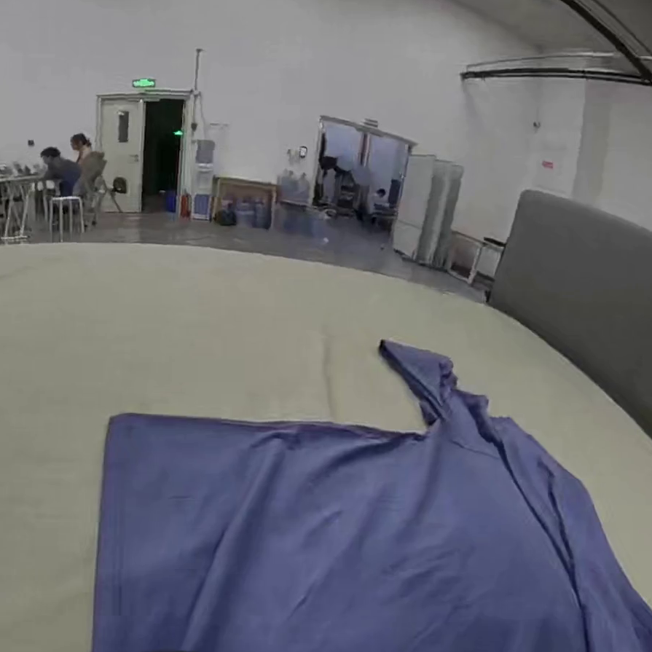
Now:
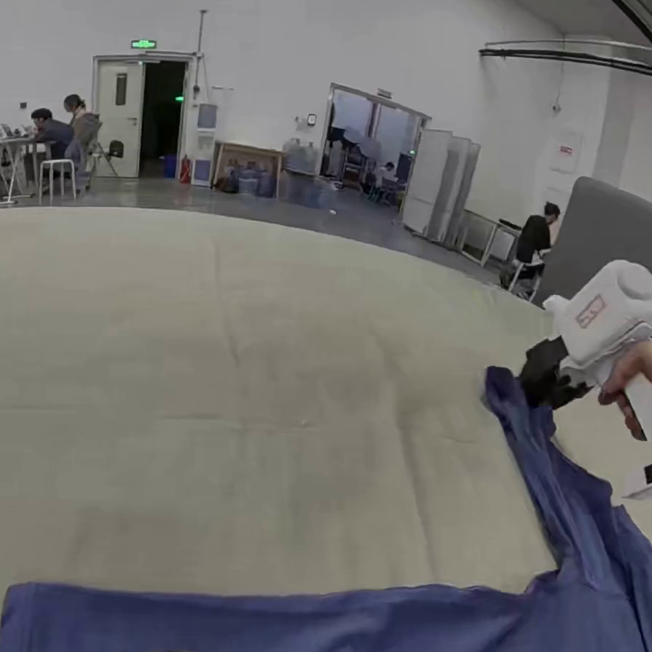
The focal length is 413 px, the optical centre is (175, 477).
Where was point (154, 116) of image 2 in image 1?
[155, 153]
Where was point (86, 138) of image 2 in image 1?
[92, 175]
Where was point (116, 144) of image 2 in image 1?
[120, 180]
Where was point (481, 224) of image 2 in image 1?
[467, 244]
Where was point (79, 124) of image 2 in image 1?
[85, 162]
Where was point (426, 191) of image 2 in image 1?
[414, 216]
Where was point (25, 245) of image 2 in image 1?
[70, 271]
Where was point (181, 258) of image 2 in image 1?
[187, 281]
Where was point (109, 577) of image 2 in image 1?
[161, 414]
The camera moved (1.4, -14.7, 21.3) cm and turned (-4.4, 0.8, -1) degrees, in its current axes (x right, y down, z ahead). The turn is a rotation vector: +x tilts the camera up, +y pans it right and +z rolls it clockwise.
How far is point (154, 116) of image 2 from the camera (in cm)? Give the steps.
Same point in image 1: (155, 153)
Lens distortion: too large to triangulate
Depth ~ 492.9 cm
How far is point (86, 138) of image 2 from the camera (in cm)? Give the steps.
Same point in image 1: (92, 175)
Lens distortion: too large to triangulate
Depth ~ 365.3 cm
